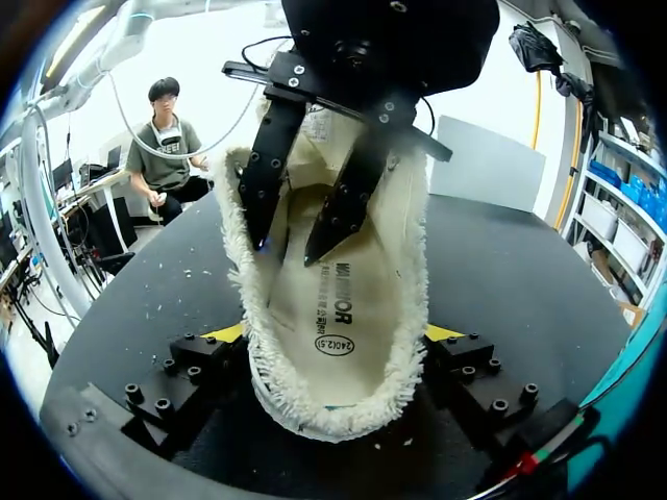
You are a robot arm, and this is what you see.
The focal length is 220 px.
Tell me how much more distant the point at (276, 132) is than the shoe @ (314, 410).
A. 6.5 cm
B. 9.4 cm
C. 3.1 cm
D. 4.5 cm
D
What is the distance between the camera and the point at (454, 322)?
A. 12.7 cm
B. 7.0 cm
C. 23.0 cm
A
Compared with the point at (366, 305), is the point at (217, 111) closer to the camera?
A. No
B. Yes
A
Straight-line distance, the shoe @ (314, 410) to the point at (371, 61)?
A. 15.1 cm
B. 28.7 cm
A
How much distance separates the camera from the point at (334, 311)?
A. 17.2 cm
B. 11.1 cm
B
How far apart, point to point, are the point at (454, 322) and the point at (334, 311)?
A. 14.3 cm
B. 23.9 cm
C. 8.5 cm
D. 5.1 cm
C
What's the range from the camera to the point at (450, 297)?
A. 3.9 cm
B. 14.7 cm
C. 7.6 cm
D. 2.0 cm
B
